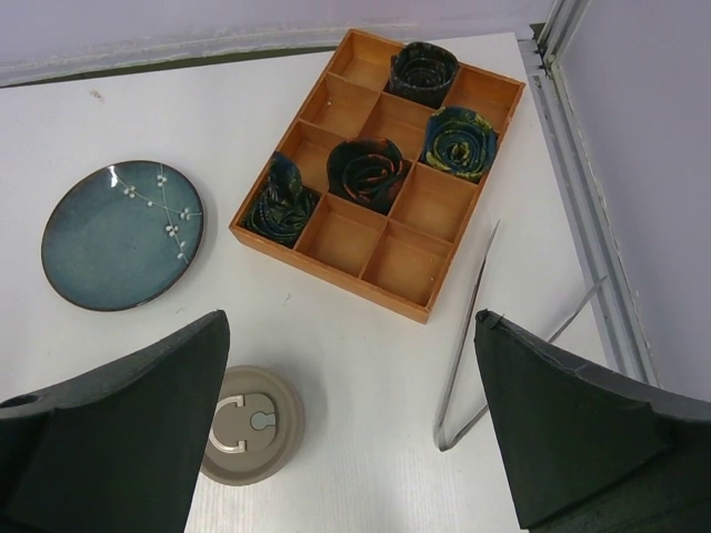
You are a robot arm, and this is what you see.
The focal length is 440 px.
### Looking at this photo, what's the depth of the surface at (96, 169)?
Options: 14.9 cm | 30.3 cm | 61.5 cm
61.5 cm

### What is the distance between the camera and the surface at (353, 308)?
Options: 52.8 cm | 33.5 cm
52.8 cm

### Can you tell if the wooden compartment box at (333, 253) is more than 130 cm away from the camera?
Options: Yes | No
No

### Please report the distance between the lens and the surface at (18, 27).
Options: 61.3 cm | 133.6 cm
61.3 cm

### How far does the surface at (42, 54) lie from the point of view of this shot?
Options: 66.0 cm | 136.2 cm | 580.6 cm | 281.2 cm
66.0 cm

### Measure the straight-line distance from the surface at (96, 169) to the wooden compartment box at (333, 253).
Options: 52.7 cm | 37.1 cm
37.1 cm

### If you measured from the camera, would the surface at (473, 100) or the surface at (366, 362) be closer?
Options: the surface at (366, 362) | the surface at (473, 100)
the surface at (366, 362)

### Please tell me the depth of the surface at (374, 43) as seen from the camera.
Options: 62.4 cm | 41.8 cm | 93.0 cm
62.4 cm

